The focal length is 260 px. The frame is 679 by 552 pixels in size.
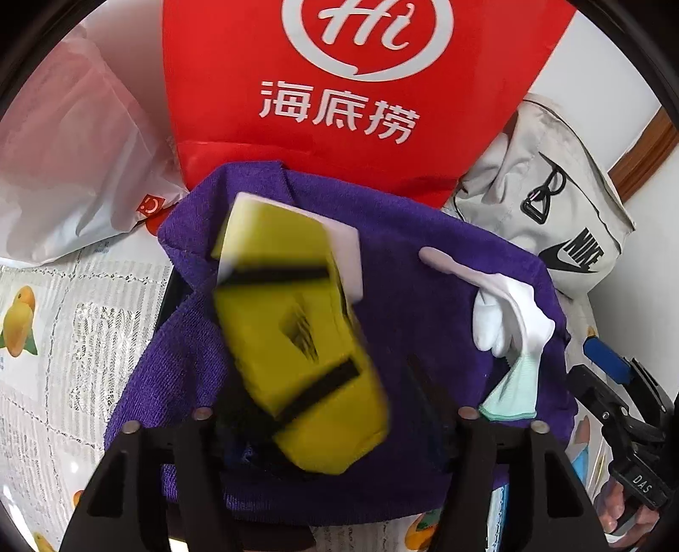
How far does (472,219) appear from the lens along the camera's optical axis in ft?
0.79

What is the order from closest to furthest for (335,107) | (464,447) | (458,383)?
(464,447)
(335,107)
(458,383)

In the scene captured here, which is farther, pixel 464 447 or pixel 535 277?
pixel 535 277

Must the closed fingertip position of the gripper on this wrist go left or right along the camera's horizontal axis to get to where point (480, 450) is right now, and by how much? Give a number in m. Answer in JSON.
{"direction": "right", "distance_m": 0.042}

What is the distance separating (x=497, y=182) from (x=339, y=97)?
0.18 metres

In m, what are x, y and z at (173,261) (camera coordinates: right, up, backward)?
(-0.086, 0.018, -0.120)

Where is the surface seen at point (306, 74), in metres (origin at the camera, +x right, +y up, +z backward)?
(-0.016, 0.120, -0.104)

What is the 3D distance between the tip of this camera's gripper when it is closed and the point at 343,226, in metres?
0.08

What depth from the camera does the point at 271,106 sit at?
12.2cm

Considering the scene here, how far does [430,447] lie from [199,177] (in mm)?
221

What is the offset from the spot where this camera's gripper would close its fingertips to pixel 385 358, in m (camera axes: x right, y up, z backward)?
(0.034, -0.007, -0.035)

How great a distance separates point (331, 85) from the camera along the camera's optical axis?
11.1 centimetres

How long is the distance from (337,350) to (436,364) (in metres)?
0.11

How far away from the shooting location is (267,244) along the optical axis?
105mm

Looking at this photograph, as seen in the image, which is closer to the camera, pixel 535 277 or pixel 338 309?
pixel 338 309

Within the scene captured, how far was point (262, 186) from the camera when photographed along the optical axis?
15.8 centimetres

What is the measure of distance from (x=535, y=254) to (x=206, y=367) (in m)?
0.31

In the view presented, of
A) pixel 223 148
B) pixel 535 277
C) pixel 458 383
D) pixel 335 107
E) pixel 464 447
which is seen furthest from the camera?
pixel 535 277

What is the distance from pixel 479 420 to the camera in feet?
0.23

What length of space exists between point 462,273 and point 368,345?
91mm

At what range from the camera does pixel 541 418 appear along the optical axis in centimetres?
16.8

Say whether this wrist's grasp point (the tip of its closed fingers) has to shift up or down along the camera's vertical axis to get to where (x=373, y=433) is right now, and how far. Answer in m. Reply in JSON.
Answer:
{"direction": "down", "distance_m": 0.021}

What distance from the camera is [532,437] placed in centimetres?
5.5

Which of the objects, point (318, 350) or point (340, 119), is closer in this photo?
point (318, 350)

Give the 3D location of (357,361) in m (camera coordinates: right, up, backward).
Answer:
(0.009, -0.027, -0.103)

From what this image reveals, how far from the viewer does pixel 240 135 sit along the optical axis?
14.2 cm

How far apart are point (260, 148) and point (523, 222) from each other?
0.24 m
